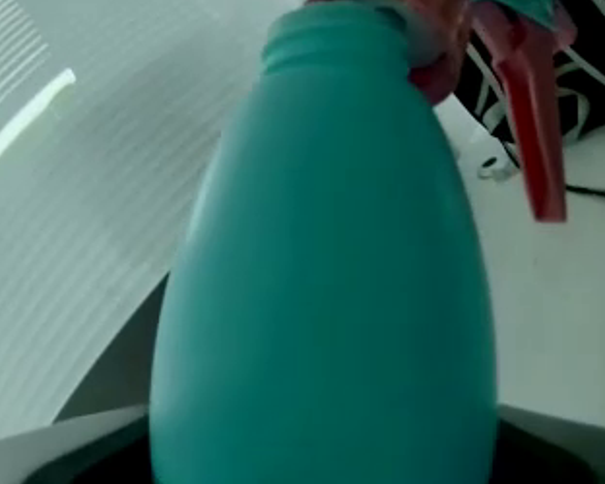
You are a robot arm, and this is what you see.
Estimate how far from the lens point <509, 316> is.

0.232 m

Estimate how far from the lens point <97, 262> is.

0.359 m

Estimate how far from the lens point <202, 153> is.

0.425 m

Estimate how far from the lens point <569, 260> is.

0.217 m

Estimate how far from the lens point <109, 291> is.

0.360 m

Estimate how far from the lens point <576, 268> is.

0.204 m

